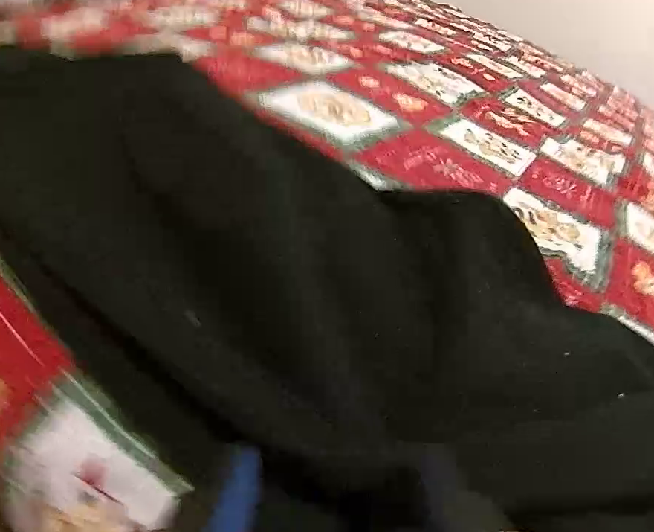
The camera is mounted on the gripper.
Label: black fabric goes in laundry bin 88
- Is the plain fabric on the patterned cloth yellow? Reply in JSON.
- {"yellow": false, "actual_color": "black"}
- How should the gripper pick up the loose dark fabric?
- Pinch a raised fold, lift gently
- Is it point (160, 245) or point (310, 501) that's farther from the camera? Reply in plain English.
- point (160, 245)
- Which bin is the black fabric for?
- The black fabric goes in laundry bin 88.
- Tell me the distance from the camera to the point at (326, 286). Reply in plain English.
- Close to 17.5 cm.
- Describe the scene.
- A piece of dark fabric, possibly a garment, lies loosely spread over a cloth with a festive patchwork-style pattern of red and white squares. A pale, plain surface shows in the upper right corner, and blurry blue gripper tips appear at the bottom edge.
